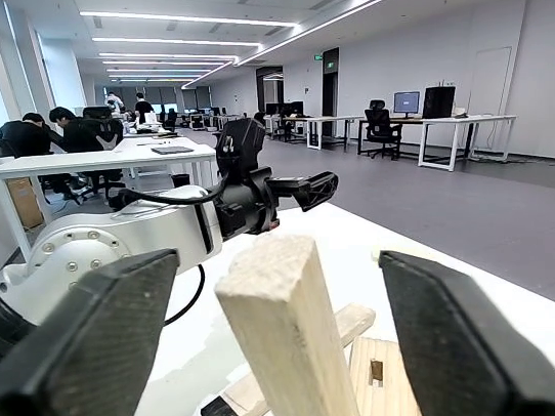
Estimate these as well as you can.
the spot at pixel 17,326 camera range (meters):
0.19
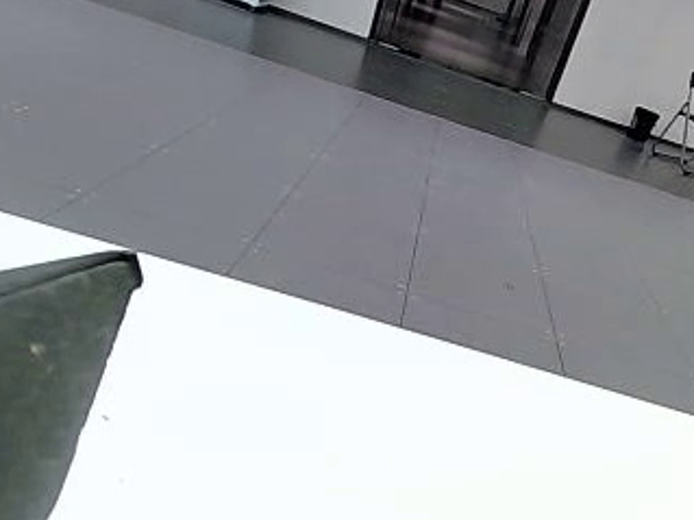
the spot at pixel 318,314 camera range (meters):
0.43
